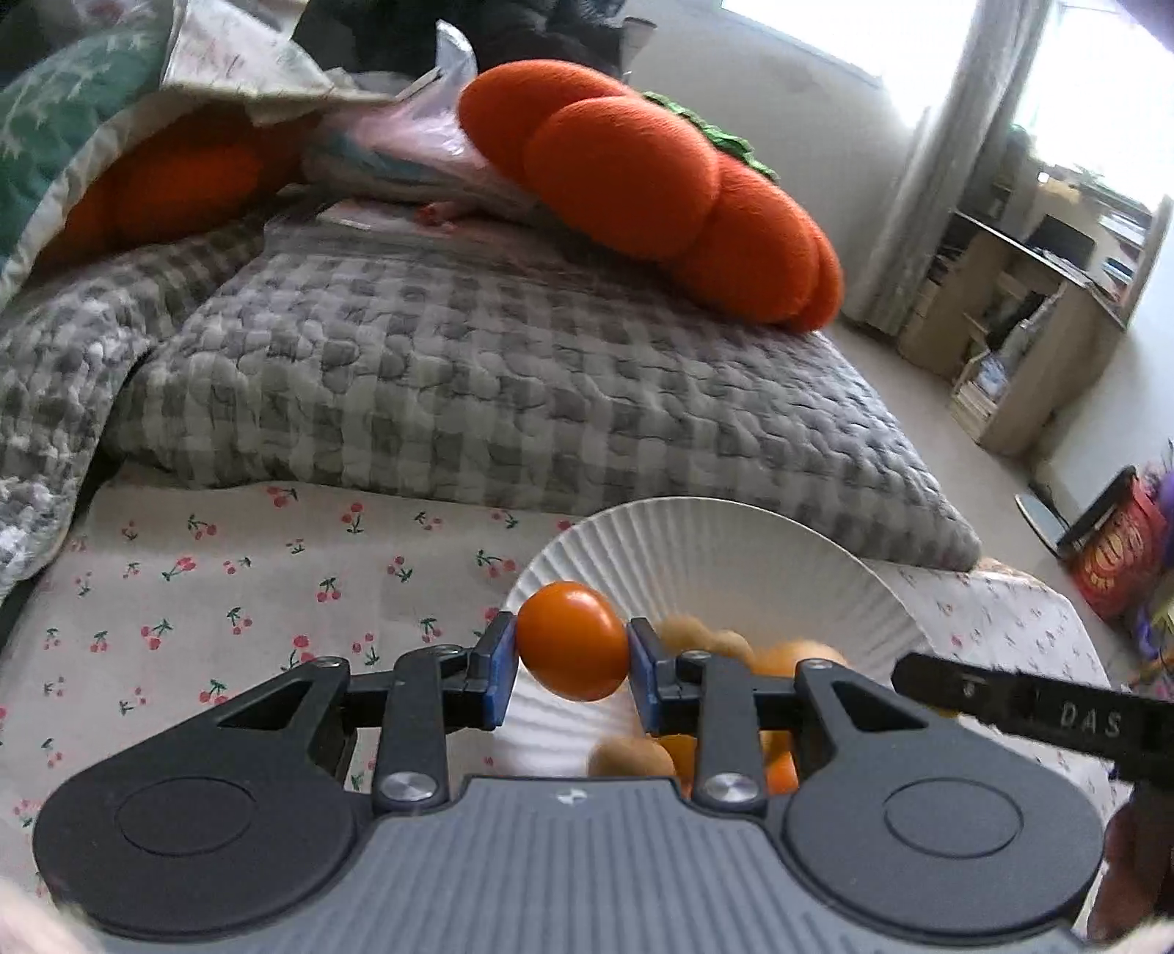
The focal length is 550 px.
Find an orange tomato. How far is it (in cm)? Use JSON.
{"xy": [572, 641], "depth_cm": 13.8}
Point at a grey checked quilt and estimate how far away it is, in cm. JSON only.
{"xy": [413, 372], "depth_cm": 25.9}
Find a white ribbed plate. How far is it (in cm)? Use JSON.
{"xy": [752, 571], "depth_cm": 25.4}
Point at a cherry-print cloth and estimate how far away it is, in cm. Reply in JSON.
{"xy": [173, 601], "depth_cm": 19.6}
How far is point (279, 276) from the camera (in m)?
0.29
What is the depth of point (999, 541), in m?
1.11
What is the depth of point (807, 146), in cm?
169.9
